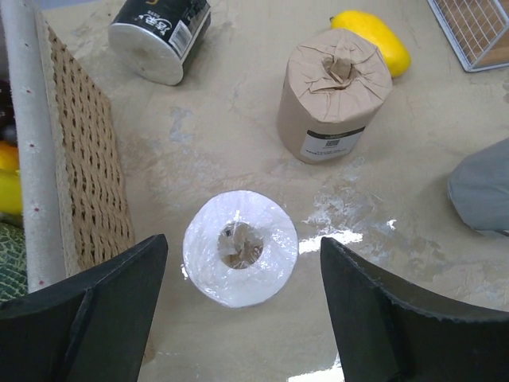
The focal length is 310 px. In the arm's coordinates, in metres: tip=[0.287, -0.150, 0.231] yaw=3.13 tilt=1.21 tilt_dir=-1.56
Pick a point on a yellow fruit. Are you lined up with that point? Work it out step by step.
Yellow fruit: pixel (11, 204)
Spot straight below the gripper: (254, 273)
Offset right in the image: about -0.168 m
Offset up in the image: about 0.039 m
Image right, in the arm's axes = (cos(yaw), sin(yaw)) = (cos(3.13), sin(3.13)) = (-1.000, 0.012)
Image up, in the arm's axes = (-sin(yaw), cos(yaw)) = (-0.012, -1.000)
Move = offset right * image right + offset up * image up = -0.168 * (-1.000, 0.012) + 0.039 * (-0.012, -1.000) = (0.168, -0.041) m
New position = tip + move = (0.287, -0.150) + (0.168, -0.041) = (0.455, -0.191) m
Length of the move = sqrt(0.168^2 + (-0.041)^2) = 0.173 m
Lined up (within 0.02 m)? 0.173 >= 0.02, so no
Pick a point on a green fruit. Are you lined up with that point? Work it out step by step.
Green fruit: pixel (13, 252)
Spot straight below the gripper: (254, 273)
Offset right in the image: about -0.149 m
Offset up in the image: about 0.004 m
Image right, in the arm's axes = (cos(yaw), sin(yaw)) = (cos(3.13), sin(3.13)) = (-1.000, 0.012)
Image up, in the arm's axes = (-sin(yaw), cos(yaw)) = (-0.012, -1.000)
Move = offset right * image right + offset up * image up = -0.149 * (-1.000, 0.012) + 0.004 * (-0.012, -1.000) = (0.149, -0.006) m
New position = tip + move = (0.287, -0.150) + (0.149, -0.006) = (0.436, -0.156) m
Length of the move = sqrt(0.149^2 + (-0.006)^2) = 0.149 m
Lined up (within 0.02 m)? 0.149 >= 0.02, so no
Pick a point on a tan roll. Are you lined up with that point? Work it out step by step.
Tan roll: pixel (338, 83)
Spot straight below the gripper: (254, 273)
Offset right in the image: about 0.083 m
Offset up in the image: about 0.183 m
Image right, in the arm's axes = (cos(yaw), sin(yaw)) = (cos(3.13), sin(3.13)) = (-1.000, 0.012)
Image up, in the arm's axes = (-sin(yaw), cos(yaw)) = (-0.012, -1.000)
Move = offset right * image right + offset up * image up = 0.083 * (-1.000, 0.012) + 0.183 * (-0.012, -1.000) = (-0.085, -0.182) m
New position = tip + move = (0.287, -0.150) + (-0.085, -0.182) = (0.202, -0.332) m
Length of the move = sqrt((-0.085)^2 + (-0.182)^2) = 0.201 m
Lined up (within 0.02 m)? 0.201 >= 0.02, so no
